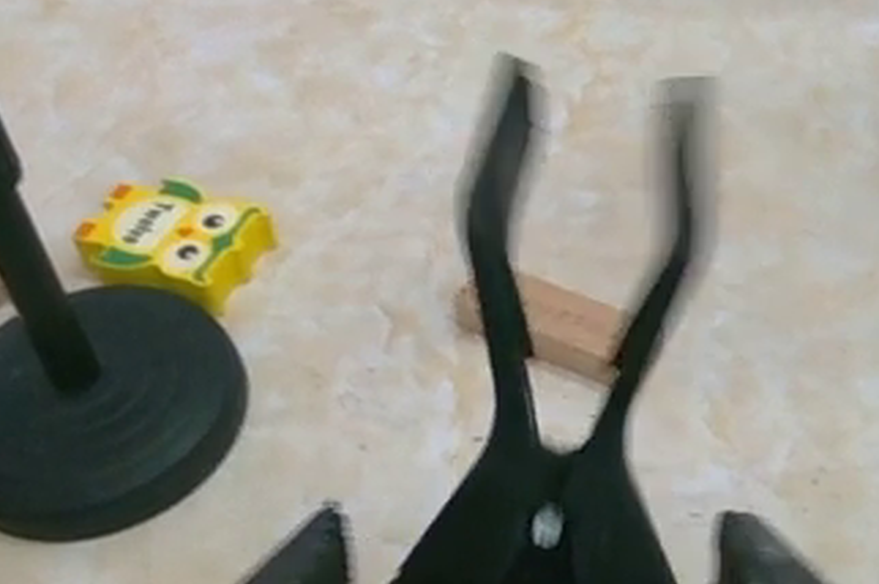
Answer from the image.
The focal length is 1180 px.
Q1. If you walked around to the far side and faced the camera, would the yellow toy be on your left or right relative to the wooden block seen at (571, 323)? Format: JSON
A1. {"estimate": "right"}

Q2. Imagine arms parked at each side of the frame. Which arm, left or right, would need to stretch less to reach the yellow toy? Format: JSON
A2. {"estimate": "left"}

